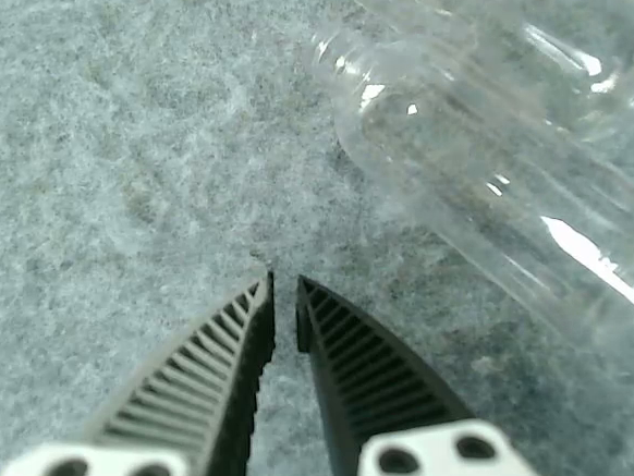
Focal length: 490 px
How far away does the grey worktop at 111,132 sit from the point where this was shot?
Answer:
Approx. 16.7 centimetres.
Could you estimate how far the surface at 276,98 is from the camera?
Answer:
Approx. 16.0 centimetres.
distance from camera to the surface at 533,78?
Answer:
Approx. 15.0 centimetres.
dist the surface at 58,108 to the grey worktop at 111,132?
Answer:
Approx. 2.3 centimetres.
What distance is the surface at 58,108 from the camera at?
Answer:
Approx. 17.3 centimetres.
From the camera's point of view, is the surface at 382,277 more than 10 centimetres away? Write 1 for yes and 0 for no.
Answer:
1
